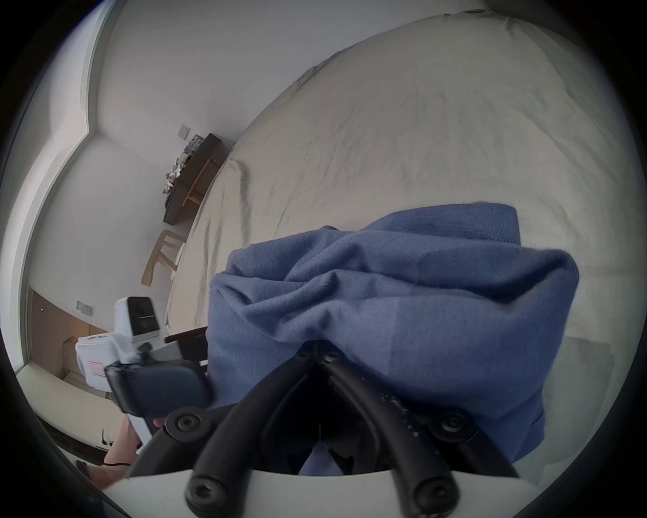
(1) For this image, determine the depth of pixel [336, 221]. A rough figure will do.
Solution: ~16 cm
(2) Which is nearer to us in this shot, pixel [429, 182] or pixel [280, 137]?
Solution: pixel [429, 182]
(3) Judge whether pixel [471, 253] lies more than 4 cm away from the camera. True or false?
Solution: true
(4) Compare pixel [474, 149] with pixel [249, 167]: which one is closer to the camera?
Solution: pixel [474, 149]
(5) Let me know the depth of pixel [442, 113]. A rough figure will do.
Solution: ~12 cm
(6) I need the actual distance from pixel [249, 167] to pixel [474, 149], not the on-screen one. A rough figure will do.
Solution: ~50 cm
